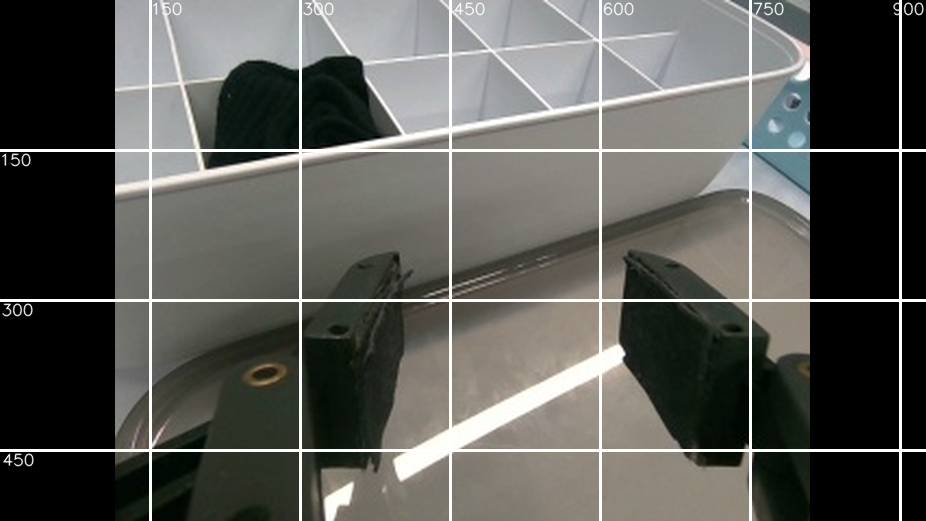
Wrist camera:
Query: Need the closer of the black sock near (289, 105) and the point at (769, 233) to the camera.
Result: the black sock near (289, 105)
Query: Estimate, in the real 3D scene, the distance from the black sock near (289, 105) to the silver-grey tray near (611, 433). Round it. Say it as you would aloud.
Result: fifteen centimetres
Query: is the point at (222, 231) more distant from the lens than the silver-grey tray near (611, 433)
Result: no
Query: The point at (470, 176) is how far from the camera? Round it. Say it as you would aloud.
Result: fourteen centimetres
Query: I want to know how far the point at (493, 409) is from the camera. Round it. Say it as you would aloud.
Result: sixteen centimetres
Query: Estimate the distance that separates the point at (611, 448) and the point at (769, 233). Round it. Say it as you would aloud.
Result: sixteen centimetres
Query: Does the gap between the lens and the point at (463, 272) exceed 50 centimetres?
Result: no
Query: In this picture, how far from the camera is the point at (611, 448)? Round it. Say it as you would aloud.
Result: sixteen centimetres
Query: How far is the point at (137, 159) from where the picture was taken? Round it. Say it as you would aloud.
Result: seventeen centimetres
